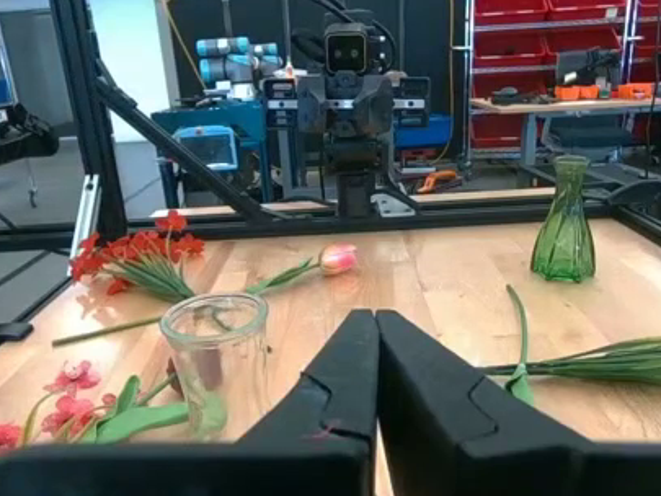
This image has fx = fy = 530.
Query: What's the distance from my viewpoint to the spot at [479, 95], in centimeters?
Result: approx. 429.3 centimeters
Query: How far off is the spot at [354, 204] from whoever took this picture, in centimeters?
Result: approx. 76.0 centimeters
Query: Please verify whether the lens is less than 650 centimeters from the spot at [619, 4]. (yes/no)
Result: yes
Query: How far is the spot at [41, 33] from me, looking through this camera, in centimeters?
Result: approx. 445.9 centimeters
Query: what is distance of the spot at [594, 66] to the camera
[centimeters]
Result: approx. 325.4 centimeters
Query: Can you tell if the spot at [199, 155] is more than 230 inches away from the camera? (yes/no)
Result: no
